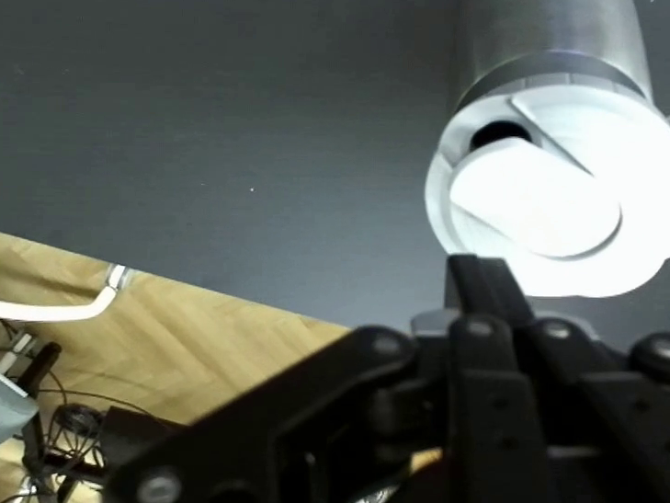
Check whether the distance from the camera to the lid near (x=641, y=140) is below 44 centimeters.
yes
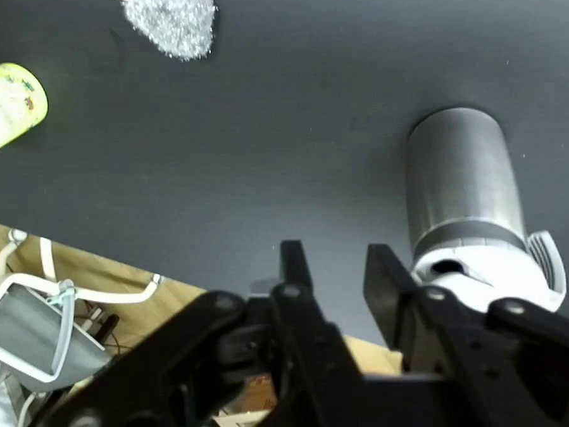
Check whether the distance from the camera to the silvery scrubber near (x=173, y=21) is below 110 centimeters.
yes
